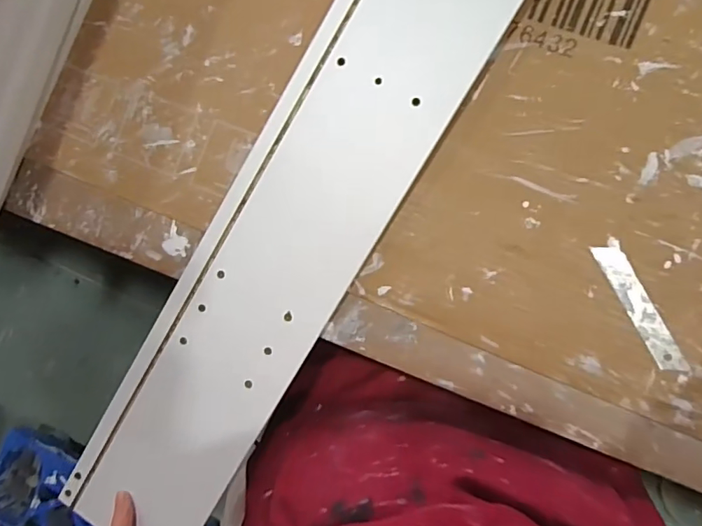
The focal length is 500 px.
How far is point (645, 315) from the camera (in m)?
0.359
